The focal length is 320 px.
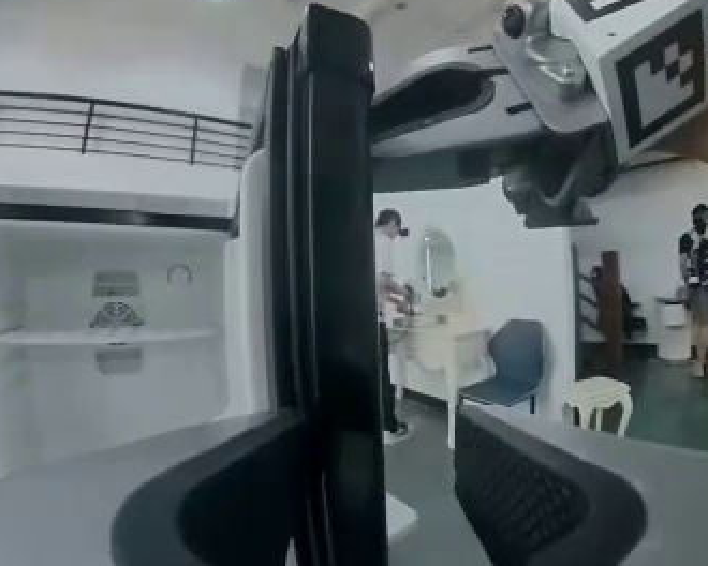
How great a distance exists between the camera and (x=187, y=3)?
3965 millimetres

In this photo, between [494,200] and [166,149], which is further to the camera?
[166,149]

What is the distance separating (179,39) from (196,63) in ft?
1.648

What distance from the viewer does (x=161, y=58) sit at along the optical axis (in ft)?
12.993

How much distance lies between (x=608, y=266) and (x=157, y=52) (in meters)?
6.733

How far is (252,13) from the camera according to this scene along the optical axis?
4.562 metres

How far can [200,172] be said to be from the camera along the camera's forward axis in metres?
4.356

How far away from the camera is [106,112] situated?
3.643 metres

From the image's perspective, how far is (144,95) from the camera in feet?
12.883

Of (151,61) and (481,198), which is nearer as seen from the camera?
(481,198)

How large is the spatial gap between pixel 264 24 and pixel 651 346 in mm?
7930

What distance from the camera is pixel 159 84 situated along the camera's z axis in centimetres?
402.2

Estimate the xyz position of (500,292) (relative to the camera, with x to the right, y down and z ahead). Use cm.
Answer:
(104.2, 8.4, 217.2)

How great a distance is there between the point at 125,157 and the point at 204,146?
1.156 m

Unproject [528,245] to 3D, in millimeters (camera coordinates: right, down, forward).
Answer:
(1174, -237, 1982)

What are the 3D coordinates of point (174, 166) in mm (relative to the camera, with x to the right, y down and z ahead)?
(-2571, -1594, 4161)

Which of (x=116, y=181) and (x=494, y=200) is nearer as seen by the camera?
(x=494, y=200)

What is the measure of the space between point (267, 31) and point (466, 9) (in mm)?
3756

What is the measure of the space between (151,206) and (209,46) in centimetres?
278.2

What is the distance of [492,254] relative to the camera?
221.0cm

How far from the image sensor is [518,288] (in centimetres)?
206.6
